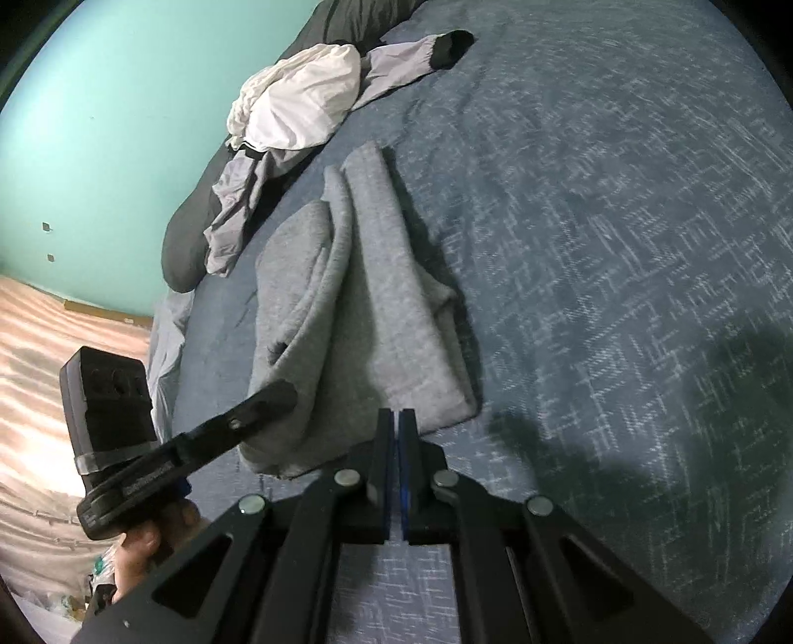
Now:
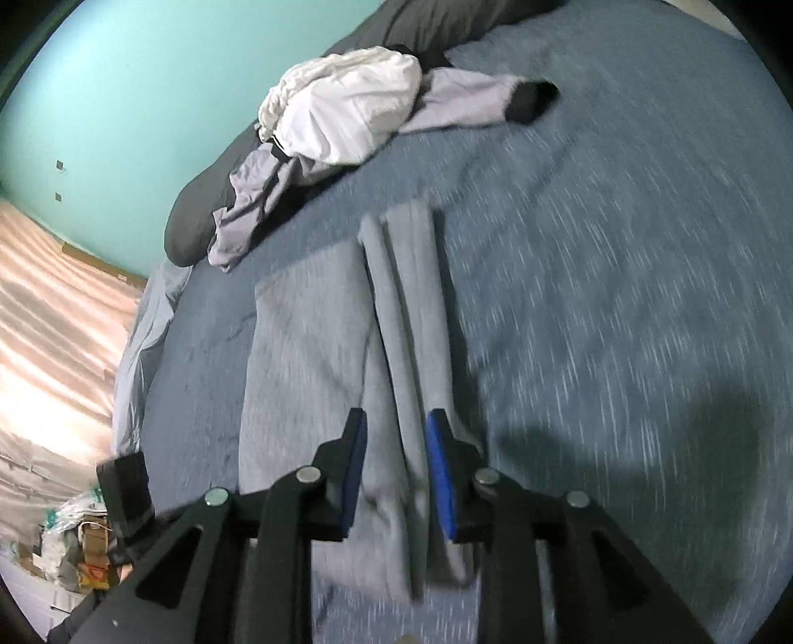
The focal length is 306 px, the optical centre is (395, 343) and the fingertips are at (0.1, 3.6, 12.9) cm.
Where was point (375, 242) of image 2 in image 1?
[335, 185]
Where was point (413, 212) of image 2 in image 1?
[363, 151]
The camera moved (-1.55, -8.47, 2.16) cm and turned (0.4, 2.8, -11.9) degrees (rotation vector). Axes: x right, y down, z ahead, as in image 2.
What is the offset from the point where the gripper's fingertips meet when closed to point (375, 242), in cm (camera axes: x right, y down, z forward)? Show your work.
In image 1: (335, 185)
Lens distortion: too large to triangulate
Depth ≈ 25.1 cm
Right of the camera ≈ -1.7 cm
Down from the camera ≈ -8.6 cm
From the fingertips = (right, down, depth) - fingertips = (-1.7, -8.6, 25.1) - (0.1, 3.6, 12.9) = (-1.8, -12.2, 12.2) cm
Between the fingers? no
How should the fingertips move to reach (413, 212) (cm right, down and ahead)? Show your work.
In image 1: (363, 151)
Lens distortion: too large to triangulate
Depth ≈ 24.9 cm
Right of the camera ≈ 1.5 cm
Down from the camera ≈ -11.4 cm
From the fingertips = (right, down, depth) - fingertips = (1.5, -11.4, 24.9) - (0.1, 3.6, 12.9) = (1.4, -15.0, 12.0) cm
Between the fingers? no
